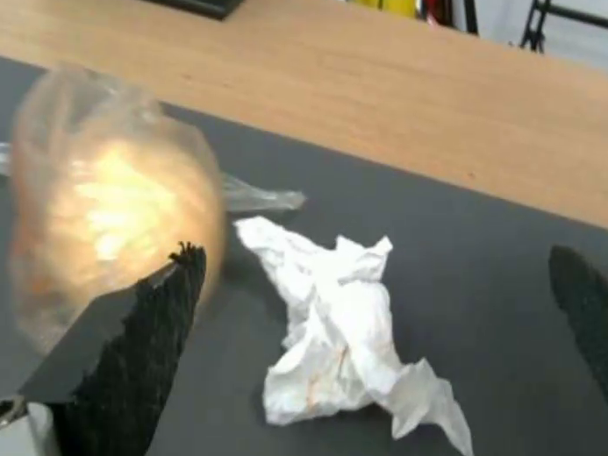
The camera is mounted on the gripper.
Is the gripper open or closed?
The gripper is open.
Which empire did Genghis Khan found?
Genghis Khan founded the Mongol Empire.
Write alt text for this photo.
Crumpled white tissue beside a clear plastic bag on a dark surface, seen between gripper fingers.
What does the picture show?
A gripper's dark fingers frame a crumpled white tissue on a dark surface, with a clear plastic bag holding something pale orange to the left and a wooden surface behind.
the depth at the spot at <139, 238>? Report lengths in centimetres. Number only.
17.5
